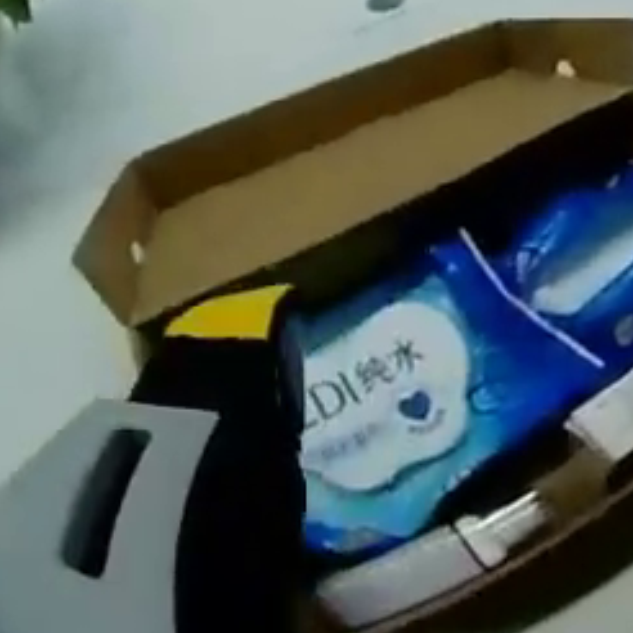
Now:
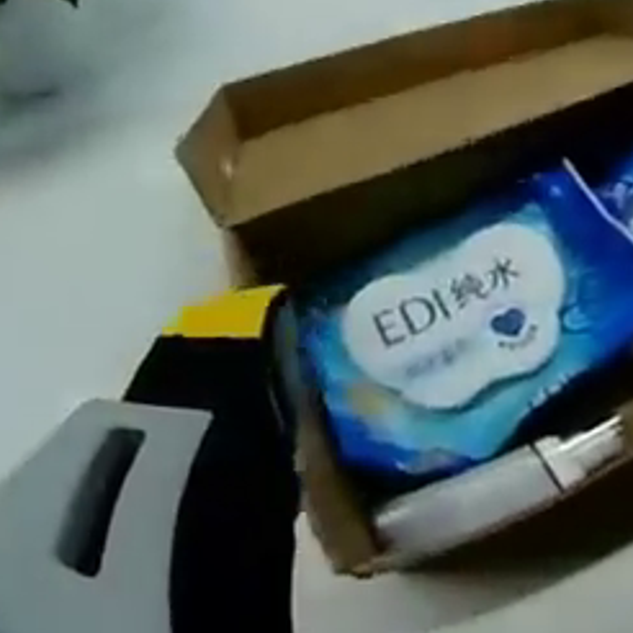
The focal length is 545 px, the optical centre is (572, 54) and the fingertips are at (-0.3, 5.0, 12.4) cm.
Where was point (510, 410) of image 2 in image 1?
[427, 492]
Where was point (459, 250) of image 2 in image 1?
[361, 331]
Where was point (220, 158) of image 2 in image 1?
[127, 242]
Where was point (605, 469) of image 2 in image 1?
[530, 551]
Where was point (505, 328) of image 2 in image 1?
[413, 411]
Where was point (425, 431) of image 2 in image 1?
[349, 510]
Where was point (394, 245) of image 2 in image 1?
[300, 325]
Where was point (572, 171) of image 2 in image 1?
[469, 242]
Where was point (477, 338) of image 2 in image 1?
[387, 422]
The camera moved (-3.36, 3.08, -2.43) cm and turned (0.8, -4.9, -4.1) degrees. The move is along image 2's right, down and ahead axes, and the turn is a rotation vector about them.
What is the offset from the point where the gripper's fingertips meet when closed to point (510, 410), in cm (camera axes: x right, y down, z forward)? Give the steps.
Match in image 1: (427, 492)
Lens distortion: too large to triangulate
Estimated depth ≈ 19.8 cm
Right of the camera ≈ -2.7 cm
Down from the camera ≈ 15.4 cm
From the fingertips = (right, down, depth) - fingertips = (-2.7, 15.4, 19.8) - (-0.3, 5.0, 12.4) = (-2.4, 10.4, 7.4) cm
Would the fingertips close on that exact spot? no
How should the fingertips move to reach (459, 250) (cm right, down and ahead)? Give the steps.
Match in image 1: (361, 331)
Lens distortion: too large to triangulate
Estimated depth ≈ 24.6 cm
Right of the camera ≈ -5.5 cm
Down from the camera ≈ 9.5 cm
From the fingertips = (right, down, depth) - fingertips = (-5.5, 9.5, 24.6) - (-0.3, 5.0, 12.4) = (-5.2, 4.5, 12.2) cm
Would the fingertips close on that exact spot? no
